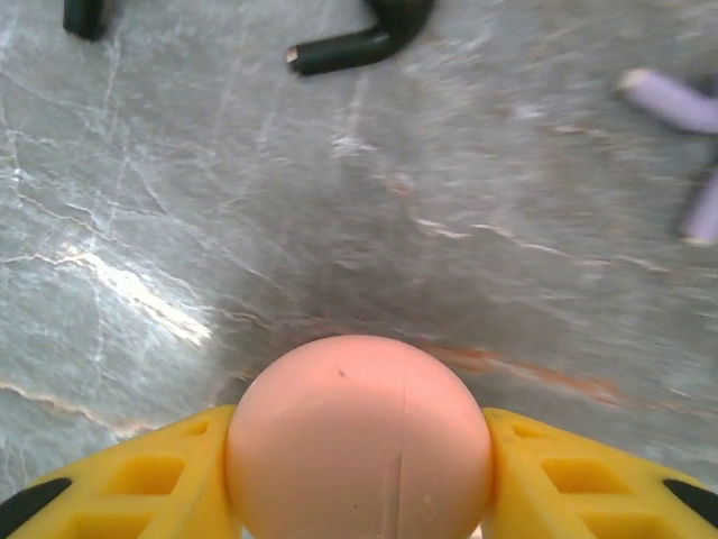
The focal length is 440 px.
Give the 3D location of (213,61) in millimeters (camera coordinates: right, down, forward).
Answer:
(-31, -42, 90)

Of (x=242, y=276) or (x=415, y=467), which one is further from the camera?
(x=242, y=276)

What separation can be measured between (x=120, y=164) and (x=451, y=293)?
3.07 inches

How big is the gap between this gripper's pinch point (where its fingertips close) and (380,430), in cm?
2.4

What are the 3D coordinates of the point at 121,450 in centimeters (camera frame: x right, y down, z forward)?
(-3.9, 3.0, 7.1)

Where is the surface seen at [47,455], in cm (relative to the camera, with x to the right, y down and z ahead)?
(-7.7, 4.6, 10.6)

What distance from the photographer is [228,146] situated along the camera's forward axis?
0.093 meters

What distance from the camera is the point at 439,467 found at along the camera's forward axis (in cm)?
7.2

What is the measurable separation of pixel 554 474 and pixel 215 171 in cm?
8.6

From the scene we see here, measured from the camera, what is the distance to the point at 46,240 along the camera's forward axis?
0.096 m

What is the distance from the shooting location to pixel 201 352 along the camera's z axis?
10.2cm

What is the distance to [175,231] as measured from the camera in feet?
0.316

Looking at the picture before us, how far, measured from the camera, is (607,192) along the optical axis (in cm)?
9.7

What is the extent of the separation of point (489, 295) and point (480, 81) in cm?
4.7

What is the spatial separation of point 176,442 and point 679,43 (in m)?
0.126

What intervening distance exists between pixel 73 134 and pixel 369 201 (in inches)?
2.54

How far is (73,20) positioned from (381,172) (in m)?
0.066

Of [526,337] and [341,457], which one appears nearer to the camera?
[341,457]

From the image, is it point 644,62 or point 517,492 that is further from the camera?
point 644,62

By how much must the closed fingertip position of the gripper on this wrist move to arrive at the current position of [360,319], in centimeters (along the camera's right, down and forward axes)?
(-0.1, -2.3, 0.8)

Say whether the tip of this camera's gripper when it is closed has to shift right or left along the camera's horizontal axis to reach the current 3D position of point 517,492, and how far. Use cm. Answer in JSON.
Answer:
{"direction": "right", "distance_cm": 2.2}

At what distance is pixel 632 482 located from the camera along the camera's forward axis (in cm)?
6.2

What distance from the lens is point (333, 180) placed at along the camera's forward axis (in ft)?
0.312

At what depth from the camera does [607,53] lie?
9.1 centimetres
